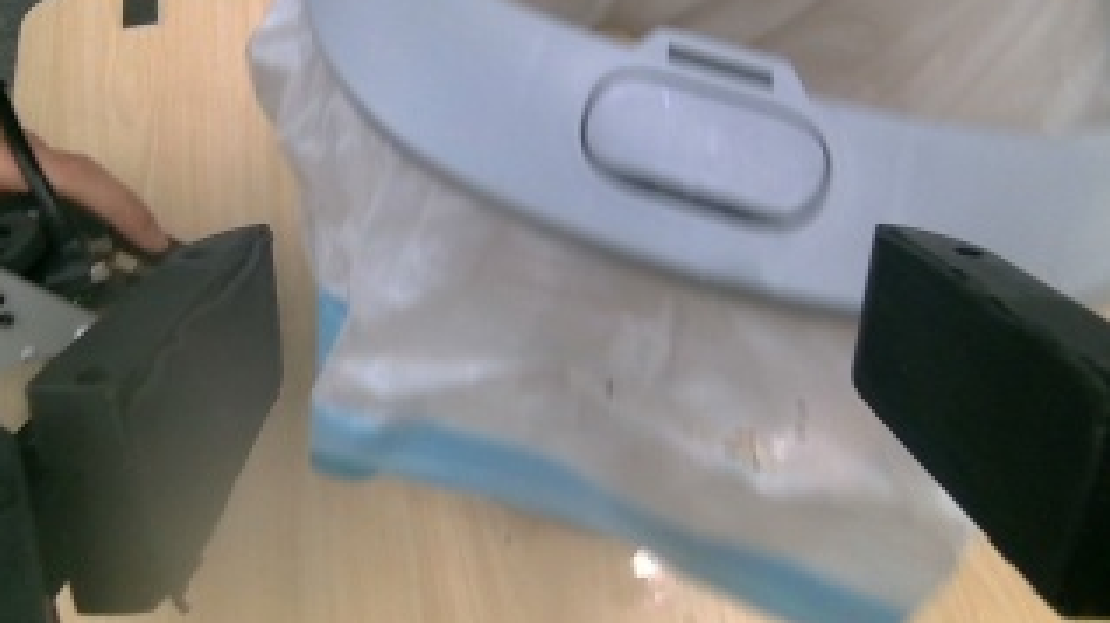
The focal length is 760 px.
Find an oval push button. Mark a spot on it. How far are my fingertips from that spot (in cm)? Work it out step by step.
Where the fingertips would meet: pixel (559, 278), depth ≈ 11.2 cm
Oval push button: pixel (726, 152), depth ≈ 12.7 cm
Forward = object depth - fingertip depth = 12.7 - 11.2 = 1.5 cm
Right of the fingertips ≈ 2.9 cm
Down from the fingertips ≈ -2.0 cm
Total distance = √(forward² + right² + down²) = √(1.5² + 2.9² + (-2.0)²) = 3.8 cm
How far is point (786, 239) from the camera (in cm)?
12.3
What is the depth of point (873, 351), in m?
0.09
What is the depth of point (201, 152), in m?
0.42
